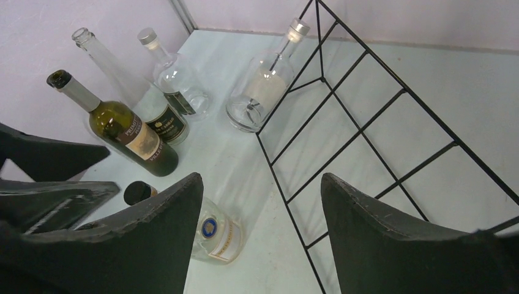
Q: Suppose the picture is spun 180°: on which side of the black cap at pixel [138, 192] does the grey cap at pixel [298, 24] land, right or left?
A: left
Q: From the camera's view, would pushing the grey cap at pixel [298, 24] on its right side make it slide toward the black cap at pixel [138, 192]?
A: yes
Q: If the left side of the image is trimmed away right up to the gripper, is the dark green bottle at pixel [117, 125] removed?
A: yes
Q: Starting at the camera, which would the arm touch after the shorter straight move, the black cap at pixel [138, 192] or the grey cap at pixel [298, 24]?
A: the black cap
